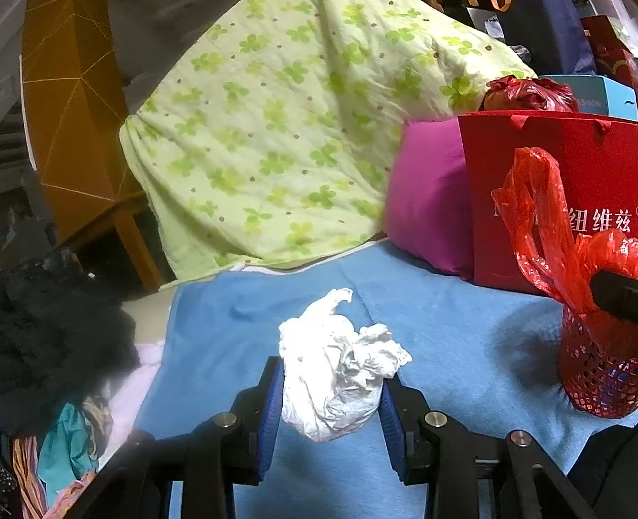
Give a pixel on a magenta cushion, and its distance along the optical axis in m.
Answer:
(427, 205), 0.599 m

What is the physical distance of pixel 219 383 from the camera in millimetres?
508

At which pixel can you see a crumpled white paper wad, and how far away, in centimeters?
(336, 373), 10.6 centimeters

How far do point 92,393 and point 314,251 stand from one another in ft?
2.66

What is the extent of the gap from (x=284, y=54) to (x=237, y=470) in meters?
1.27

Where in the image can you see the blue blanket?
(446, 325)

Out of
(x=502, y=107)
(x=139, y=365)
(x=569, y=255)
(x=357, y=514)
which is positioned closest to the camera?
(x=569, y=255)

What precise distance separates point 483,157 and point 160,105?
120.8 centimetres

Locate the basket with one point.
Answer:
[608, 382]

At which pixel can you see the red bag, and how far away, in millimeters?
[546,229], 103 millimeters

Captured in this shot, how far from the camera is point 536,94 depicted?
0.38 m

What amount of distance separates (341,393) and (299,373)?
0.02 metres

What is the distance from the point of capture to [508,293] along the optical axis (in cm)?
47.1

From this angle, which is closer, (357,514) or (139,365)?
(357,514)

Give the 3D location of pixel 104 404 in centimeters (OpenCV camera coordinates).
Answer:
(-53.4, 33.7, 50.7)

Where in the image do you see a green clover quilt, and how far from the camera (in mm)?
(288, 119), 1043 mm

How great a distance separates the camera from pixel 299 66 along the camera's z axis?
3.216 ft

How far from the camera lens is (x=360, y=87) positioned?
32.62 inches

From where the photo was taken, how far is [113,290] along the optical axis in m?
0.94

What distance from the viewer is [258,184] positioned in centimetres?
107.7

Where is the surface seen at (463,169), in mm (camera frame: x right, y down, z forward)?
(292, -190, 528)

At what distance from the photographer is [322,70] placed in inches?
38.91

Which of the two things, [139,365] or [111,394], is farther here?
[139,365]
